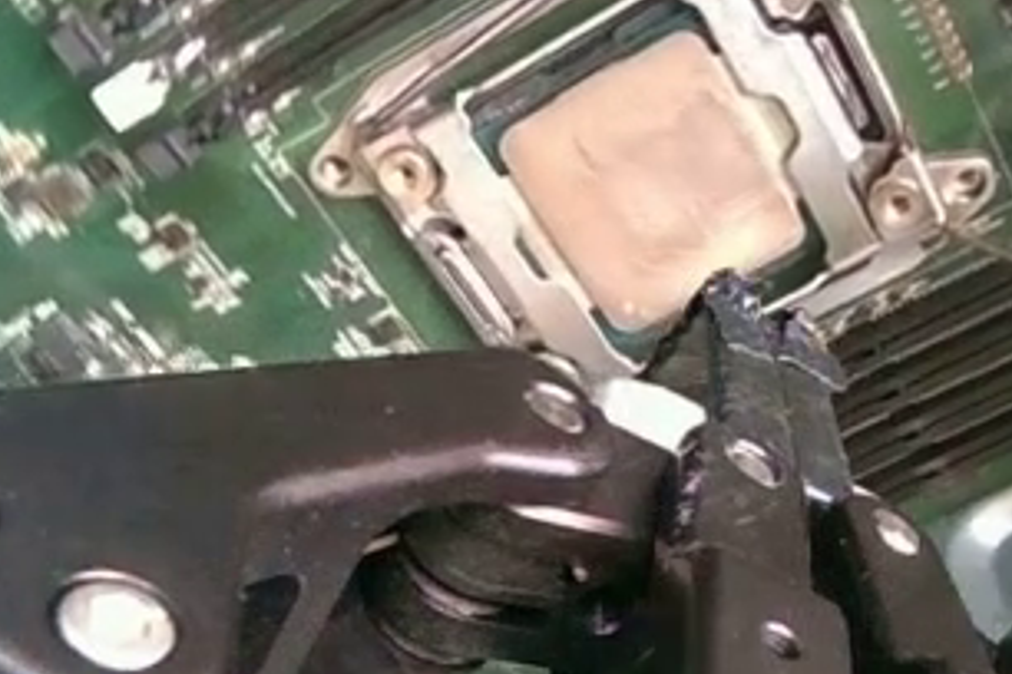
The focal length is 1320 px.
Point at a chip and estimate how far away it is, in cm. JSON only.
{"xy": [649, 170], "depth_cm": 21.8}
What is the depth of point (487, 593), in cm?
10.9
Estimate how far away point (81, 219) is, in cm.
23.1
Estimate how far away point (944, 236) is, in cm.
22.9
